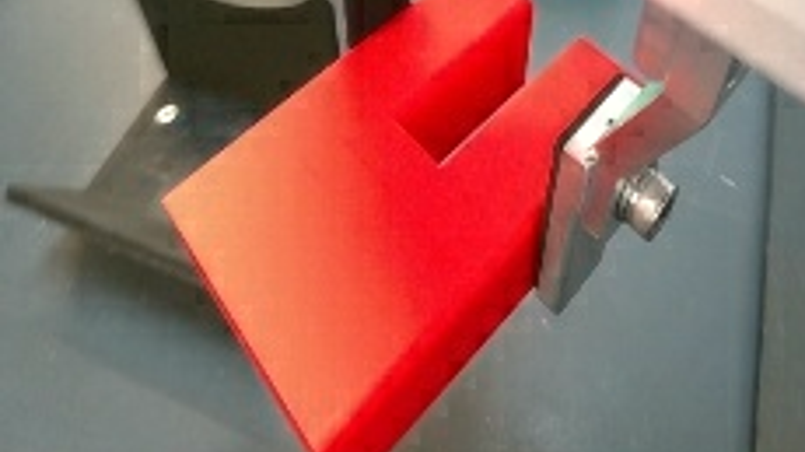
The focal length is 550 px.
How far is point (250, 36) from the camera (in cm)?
27.0
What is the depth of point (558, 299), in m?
0.14
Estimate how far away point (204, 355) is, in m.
0.24
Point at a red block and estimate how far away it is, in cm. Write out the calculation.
Pixel: (369, 236)
Endpoints: (250, 351), (612, 64)
Apparent size = √((612 - 250)² + (351 - 64)²) = 462 px
True size ≈ 10.5 cm
Distance = focal length × true size / apparent size = 550 × 10.5 / 462 = 12.5 cm
